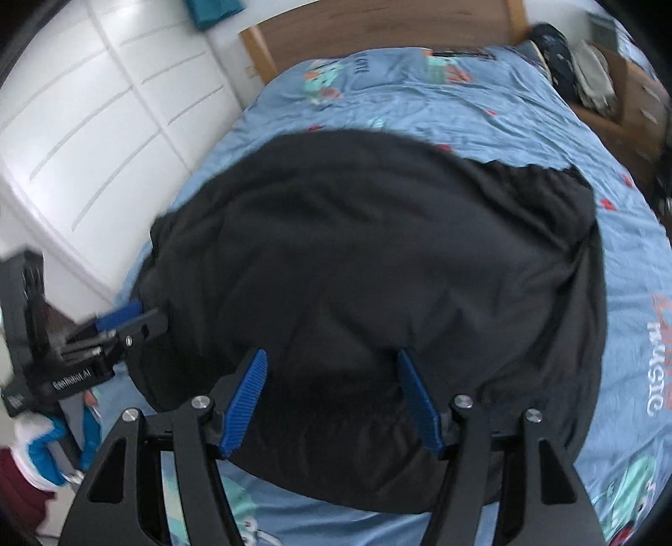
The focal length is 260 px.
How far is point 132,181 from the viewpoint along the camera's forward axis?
81.4 centimetres

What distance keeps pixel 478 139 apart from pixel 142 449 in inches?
25.87

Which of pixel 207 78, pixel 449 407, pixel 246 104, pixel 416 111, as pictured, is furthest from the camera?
pixel 246 104

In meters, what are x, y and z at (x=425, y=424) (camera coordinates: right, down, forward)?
(0.031, 0.047, 0.074)

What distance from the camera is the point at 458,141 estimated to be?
0.455 meters

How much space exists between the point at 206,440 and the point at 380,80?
1145 mm

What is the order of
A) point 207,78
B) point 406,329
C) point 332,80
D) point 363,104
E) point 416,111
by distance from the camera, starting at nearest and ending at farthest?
point 406,329 < point 416,111 < point 363,104 < point 332,80 < point 207,78

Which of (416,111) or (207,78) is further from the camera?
(207,78)

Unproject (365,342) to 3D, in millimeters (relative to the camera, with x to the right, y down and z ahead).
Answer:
(16, 28, 118)

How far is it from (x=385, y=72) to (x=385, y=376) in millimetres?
1147

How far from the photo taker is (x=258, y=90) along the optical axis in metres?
1.339

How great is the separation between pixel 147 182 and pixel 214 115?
2.203ft

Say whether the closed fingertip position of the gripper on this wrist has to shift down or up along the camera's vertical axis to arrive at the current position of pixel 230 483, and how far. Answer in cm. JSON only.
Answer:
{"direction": "down", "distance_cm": 20.8}

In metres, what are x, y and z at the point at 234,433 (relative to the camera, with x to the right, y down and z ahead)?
(-0.031, 0.048, 0.069)

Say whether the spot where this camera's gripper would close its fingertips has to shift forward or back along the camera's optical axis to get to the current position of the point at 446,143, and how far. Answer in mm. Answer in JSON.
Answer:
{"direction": "forward", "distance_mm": 332}

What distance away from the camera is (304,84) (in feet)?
2.949

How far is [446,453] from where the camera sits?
0.058m

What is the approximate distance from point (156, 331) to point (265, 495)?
222 millimetres

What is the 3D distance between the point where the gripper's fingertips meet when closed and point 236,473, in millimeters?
253

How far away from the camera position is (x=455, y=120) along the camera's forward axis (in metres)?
0.510

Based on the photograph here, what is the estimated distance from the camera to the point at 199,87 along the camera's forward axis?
1.053m

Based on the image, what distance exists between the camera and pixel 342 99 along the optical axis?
0.799 m

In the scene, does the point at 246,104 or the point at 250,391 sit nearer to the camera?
the point at 250,391

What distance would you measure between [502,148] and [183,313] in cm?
61.2

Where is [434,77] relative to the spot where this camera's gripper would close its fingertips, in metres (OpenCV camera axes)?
(0.390, -0.817, 0.576)

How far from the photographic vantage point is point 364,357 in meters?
0.117
